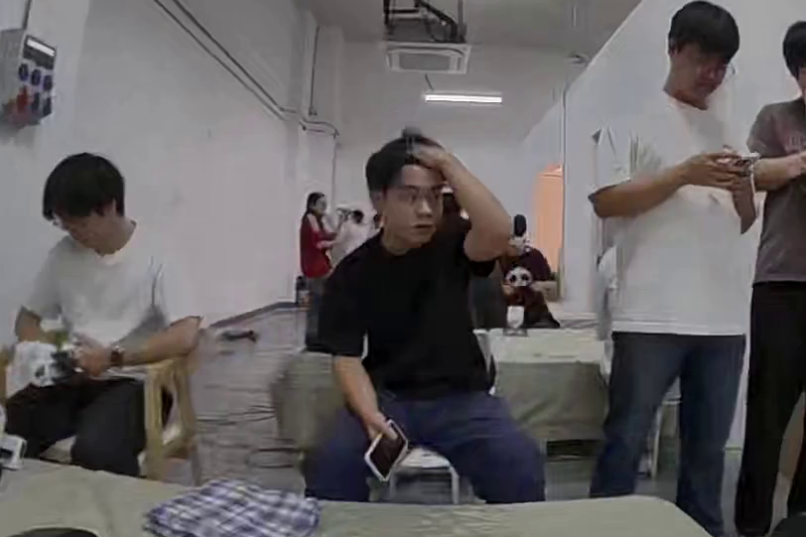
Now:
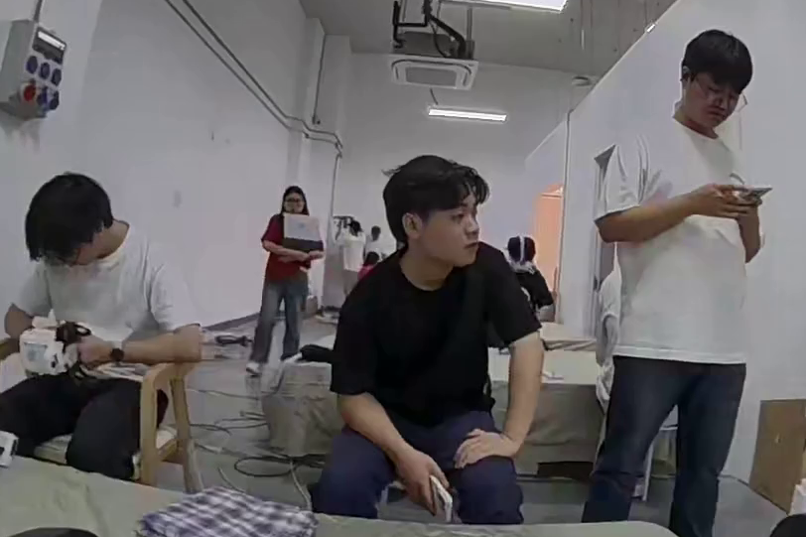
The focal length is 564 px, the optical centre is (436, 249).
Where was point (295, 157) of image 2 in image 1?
[293, 149]
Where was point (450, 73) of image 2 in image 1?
[443, 58]
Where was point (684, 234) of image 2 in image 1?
[677, 206]
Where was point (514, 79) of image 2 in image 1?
[508, 61]
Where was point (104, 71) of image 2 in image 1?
[96, 74]
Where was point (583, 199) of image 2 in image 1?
[582, 177]
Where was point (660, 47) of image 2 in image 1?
[650, 21]
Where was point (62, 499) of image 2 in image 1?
[68, 498]
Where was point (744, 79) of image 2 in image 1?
[731, 49]
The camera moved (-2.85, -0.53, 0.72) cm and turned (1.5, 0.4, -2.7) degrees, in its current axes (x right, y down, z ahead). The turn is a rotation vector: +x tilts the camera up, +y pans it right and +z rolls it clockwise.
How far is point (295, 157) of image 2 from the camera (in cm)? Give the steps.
In image 1: (293, 149)
Lens distortion: small
Corrected for the turn = (293, 149) rotated by (-1.5, -0.4, 2.7) degrees = (294, 157)
Shift in x = 294 - 295 = -1 px, too small to triangulate
Estimated depth ~ 902.9 cm
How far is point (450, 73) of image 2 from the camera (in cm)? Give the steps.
In image 1: (443, 58)
Lens distortion: small
Corrected for the turn = (443, 58) rotated by (-1.5, -0.4, 2.7) degrees = (448, 75)
Shift in x = 448 - 450 = -2 px, too small to triangulate
Estimated depth ~ 666.6 cm
